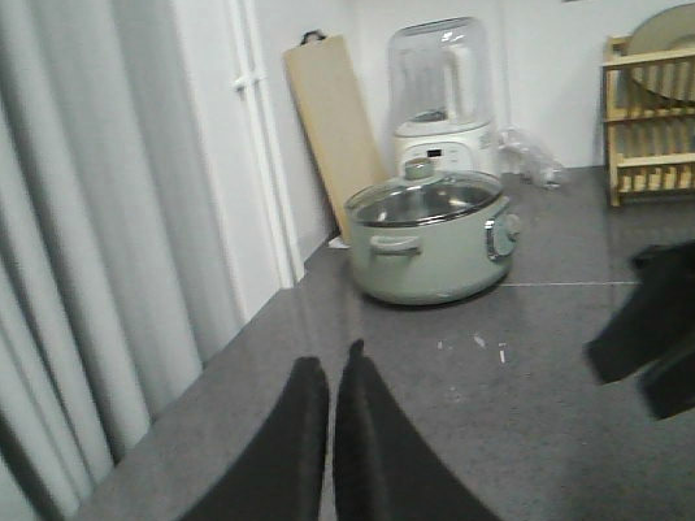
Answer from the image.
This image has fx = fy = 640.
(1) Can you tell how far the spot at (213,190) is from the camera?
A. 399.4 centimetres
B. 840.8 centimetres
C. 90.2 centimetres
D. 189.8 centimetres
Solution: C
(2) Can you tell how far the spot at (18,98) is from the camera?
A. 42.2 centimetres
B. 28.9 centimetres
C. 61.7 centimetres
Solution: C
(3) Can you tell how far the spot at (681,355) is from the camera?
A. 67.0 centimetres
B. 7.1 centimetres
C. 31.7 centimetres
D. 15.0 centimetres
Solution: C
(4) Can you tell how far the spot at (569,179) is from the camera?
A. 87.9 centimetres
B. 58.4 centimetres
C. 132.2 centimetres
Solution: C
